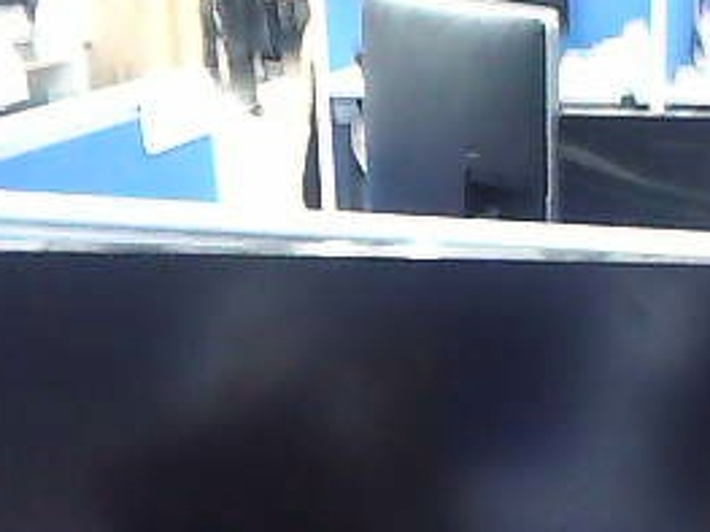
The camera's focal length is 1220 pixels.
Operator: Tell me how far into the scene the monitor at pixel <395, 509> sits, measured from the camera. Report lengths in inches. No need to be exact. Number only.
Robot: 27
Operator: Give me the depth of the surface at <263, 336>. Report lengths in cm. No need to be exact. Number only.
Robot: 68
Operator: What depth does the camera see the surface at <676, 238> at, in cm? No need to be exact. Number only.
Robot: 64
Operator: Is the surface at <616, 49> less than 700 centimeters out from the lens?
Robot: yes
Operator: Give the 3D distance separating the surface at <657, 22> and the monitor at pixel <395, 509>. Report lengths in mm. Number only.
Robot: 3335
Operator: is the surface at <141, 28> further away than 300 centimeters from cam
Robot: yes
